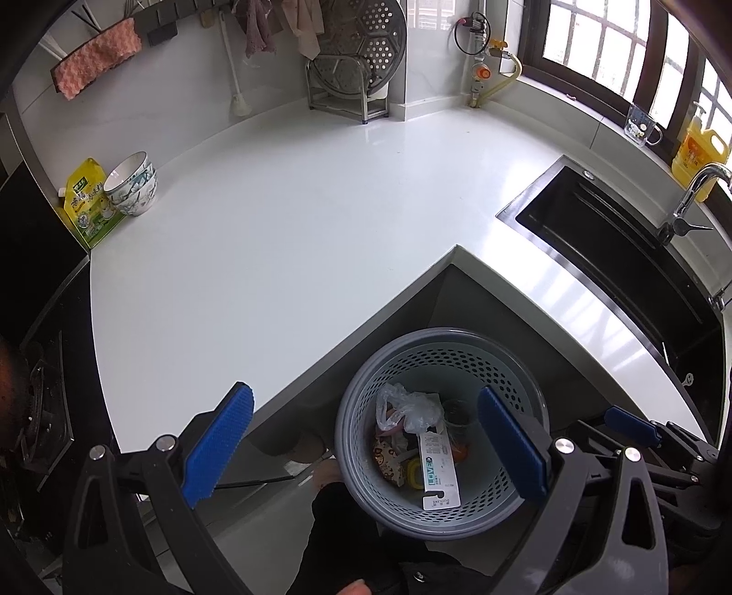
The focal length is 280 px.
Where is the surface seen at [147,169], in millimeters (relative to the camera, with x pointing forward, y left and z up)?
(370, 422, 267)

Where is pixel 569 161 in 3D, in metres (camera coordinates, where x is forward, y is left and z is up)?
(0.494, -0.511, 0.364)

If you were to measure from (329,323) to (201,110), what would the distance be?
0.591 m

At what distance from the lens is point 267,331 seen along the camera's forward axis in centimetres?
27.6

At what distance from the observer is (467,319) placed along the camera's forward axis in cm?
44.6

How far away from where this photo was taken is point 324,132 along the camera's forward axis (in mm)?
523

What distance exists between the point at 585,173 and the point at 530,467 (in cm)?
73.5

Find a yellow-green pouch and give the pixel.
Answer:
(86, 205)

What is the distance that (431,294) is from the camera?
43.3 cm

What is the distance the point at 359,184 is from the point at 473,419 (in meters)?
0.457

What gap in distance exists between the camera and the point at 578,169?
0.479m

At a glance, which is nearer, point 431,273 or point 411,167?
point 431,273

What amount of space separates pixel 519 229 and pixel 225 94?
672 mm

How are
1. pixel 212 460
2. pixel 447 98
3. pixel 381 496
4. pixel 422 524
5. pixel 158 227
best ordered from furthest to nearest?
pixel 447 98 > pixel 158 227 > pixel 381 496 > pixel 422 524 > pixel 212 460

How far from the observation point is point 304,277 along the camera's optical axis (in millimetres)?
311

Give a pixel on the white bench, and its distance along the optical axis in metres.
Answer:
(292, 229), 0.354 metres

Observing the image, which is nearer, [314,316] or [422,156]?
[314,316]

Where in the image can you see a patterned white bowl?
(133, 190)

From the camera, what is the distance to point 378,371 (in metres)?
0.341

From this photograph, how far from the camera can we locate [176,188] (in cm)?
44.9

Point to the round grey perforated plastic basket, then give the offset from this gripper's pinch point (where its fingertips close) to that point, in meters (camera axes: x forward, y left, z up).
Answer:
[441, 336], offset (0.217, -0.097, -0.003)
